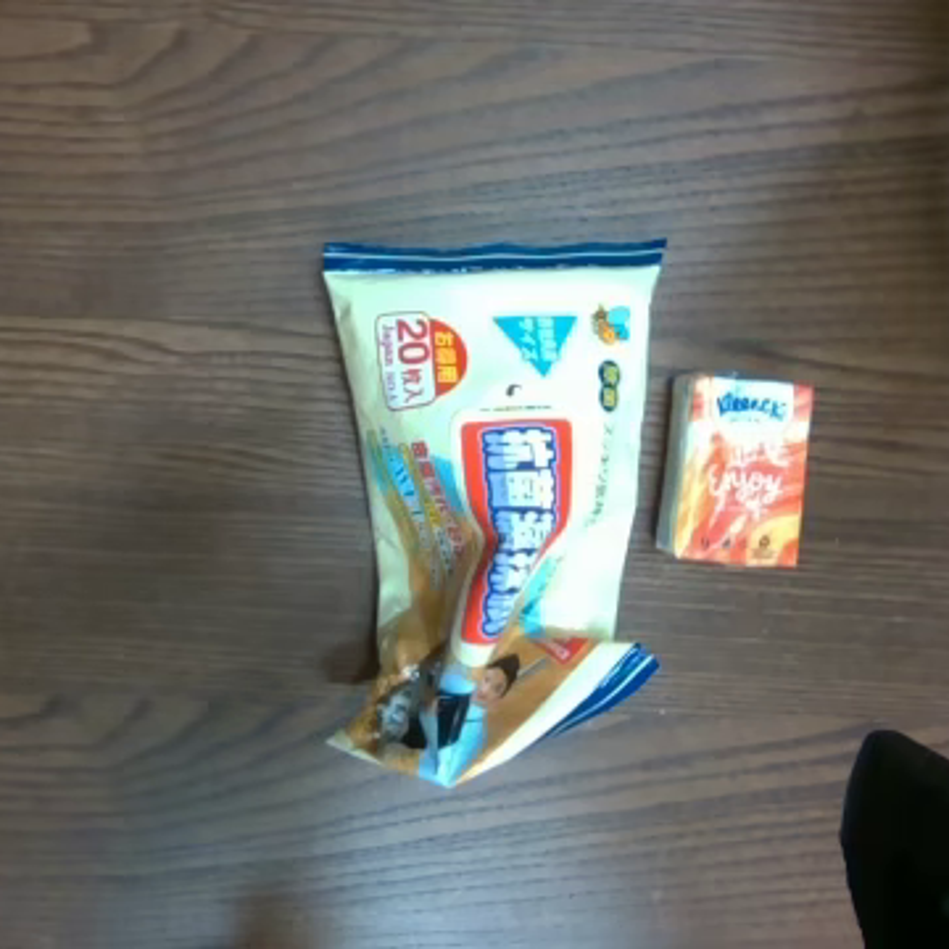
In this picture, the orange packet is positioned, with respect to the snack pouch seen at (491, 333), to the right.
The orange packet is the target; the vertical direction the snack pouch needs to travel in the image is down.
